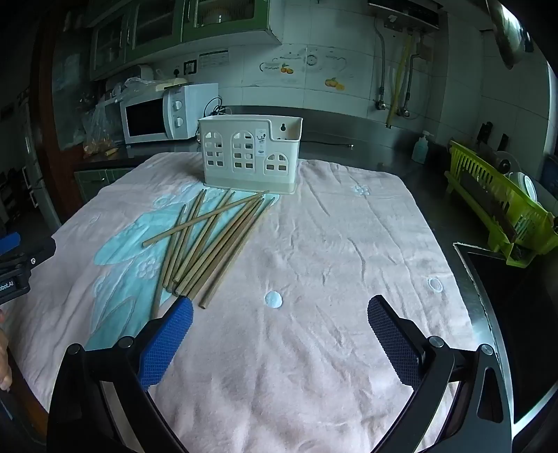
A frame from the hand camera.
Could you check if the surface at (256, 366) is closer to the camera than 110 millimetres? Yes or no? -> No
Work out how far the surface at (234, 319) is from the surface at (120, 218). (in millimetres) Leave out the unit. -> 310
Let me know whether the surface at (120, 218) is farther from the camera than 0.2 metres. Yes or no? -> Yes
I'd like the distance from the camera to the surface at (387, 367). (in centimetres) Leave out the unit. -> 16.3
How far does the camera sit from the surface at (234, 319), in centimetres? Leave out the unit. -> 20.6
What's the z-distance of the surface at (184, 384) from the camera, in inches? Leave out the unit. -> 5.7
